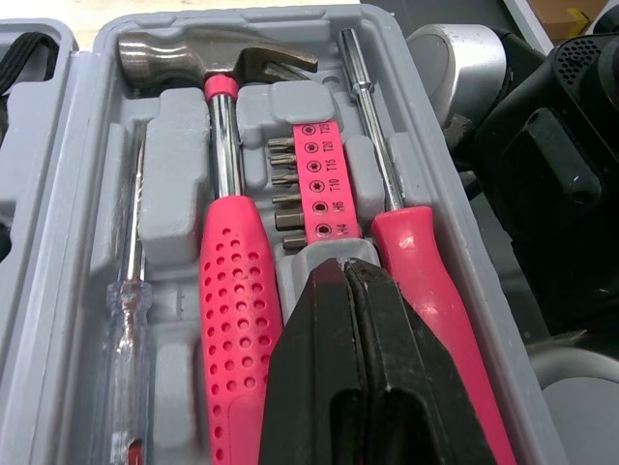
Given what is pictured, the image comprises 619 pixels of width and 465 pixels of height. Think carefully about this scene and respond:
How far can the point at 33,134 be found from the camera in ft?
0.382

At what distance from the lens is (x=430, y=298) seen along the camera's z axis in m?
0.102

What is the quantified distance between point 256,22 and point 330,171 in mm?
75

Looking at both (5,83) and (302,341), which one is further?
(5,83)

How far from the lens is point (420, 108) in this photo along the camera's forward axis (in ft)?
0.441

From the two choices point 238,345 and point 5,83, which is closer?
point 238,345

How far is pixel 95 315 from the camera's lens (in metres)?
0.094

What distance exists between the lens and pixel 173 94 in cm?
13.0

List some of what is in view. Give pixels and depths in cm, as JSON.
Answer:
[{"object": "pink-handled screwdriver", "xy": [426, 283], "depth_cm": 10.4}, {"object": "pink bit holder", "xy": [319, 179], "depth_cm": 11.7}, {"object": "hammer", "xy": [218, 61], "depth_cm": 14.0}]

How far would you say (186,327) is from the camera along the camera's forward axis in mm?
101

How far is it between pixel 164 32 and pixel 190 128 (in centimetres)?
4.7

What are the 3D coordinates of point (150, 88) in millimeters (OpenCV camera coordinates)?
(-60, -53, 141)

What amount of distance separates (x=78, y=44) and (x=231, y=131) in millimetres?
86

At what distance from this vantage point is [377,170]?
0.121m

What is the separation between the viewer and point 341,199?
0.114m

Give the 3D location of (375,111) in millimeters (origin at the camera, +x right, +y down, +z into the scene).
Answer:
(23, -43, 137)

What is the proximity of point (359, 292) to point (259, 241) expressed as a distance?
39mm

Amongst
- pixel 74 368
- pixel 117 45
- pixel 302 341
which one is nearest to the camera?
pixel 302 341
